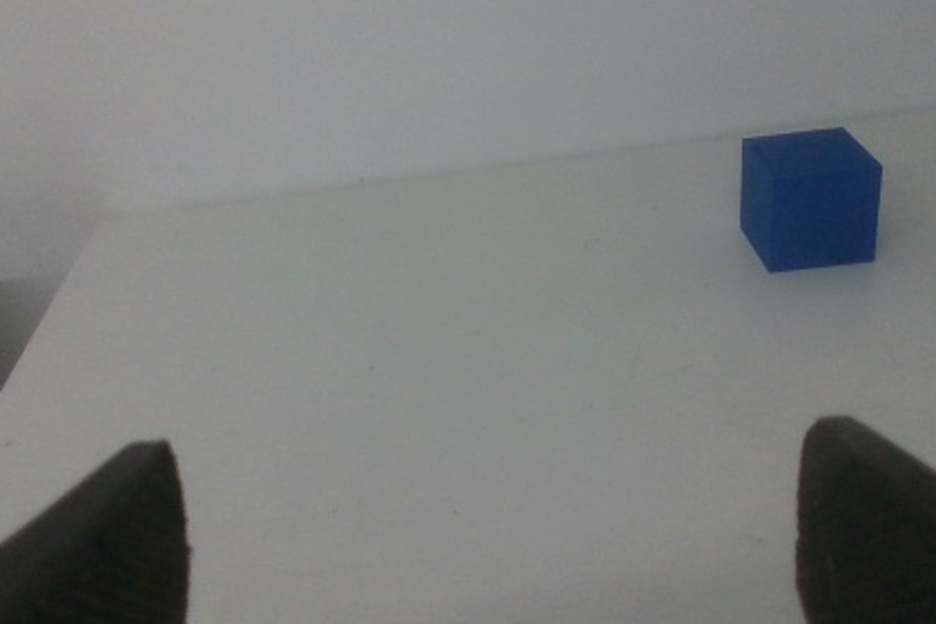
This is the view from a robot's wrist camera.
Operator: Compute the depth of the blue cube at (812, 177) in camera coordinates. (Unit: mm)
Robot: The blue cube at (812, 177) lies at roughly 470mm from the camera.
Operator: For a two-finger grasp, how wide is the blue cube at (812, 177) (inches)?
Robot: The real width of the blue cube at (812, 177) is roughly 2.7in.
